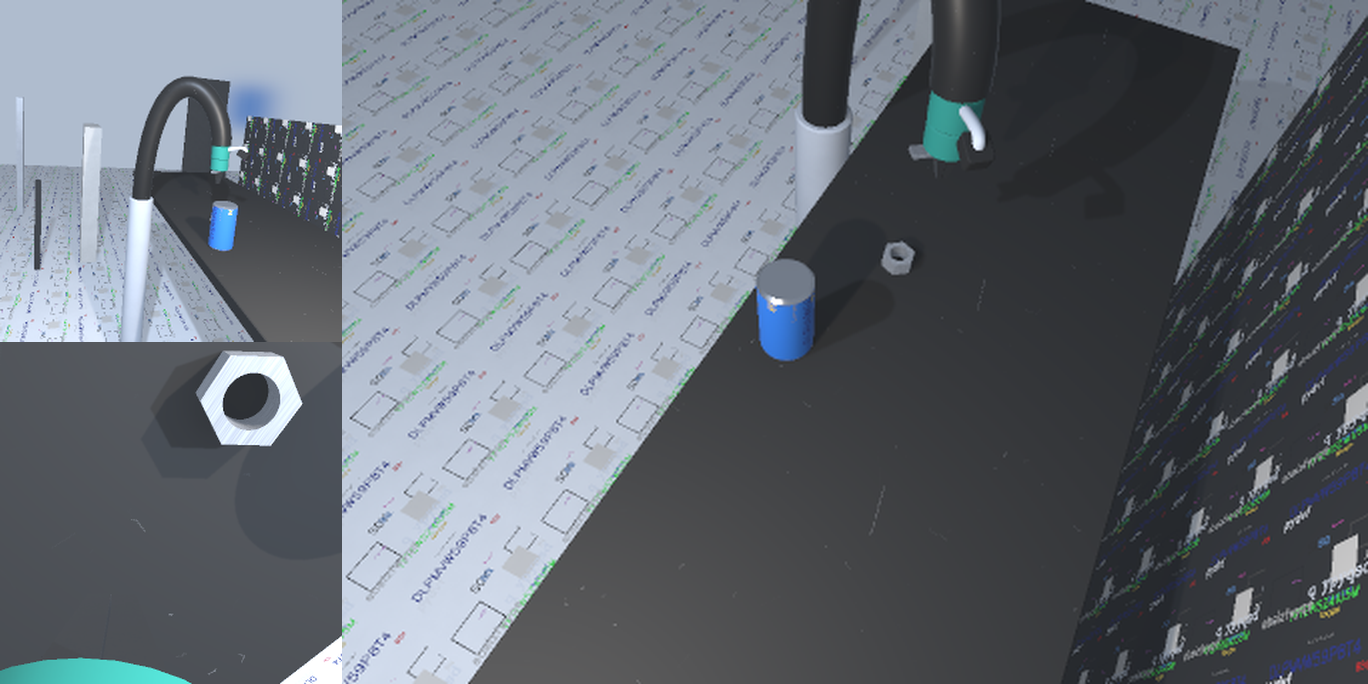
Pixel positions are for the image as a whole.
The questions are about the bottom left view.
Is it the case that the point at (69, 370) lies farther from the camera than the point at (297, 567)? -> no
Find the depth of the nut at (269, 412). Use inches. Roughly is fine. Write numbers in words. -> eight inches
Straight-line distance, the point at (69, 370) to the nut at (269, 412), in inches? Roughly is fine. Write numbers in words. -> four inches
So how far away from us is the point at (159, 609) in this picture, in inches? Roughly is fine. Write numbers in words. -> eleven inches
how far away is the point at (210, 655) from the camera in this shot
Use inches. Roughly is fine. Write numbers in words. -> eleven inches
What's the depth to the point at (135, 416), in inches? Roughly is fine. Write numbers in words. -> nine inches
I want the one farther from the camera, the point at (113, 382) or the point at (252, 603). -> the point at (252, 603)
